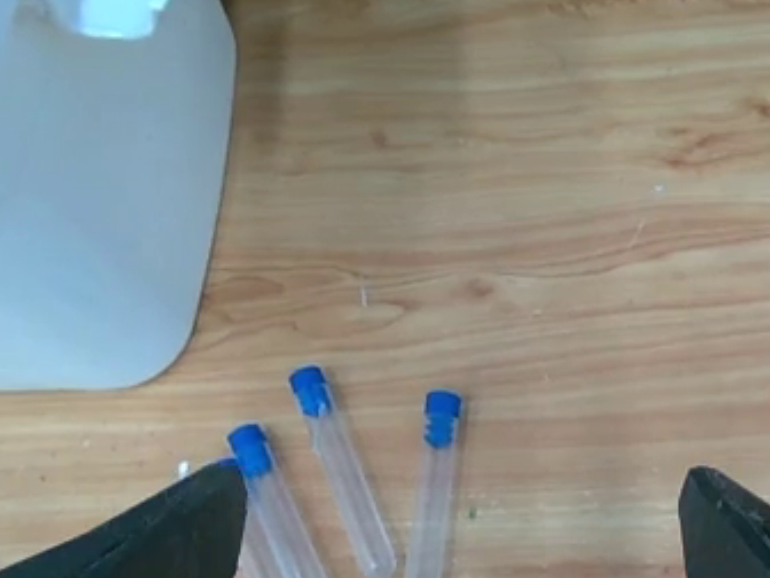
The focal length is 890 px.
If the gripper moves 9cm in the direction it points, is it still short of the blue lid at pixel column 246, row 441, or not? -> Yes.
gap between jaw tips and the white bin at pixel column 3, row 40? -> approx 15cm
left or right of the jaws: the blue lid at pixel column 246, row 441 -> Easy: left.
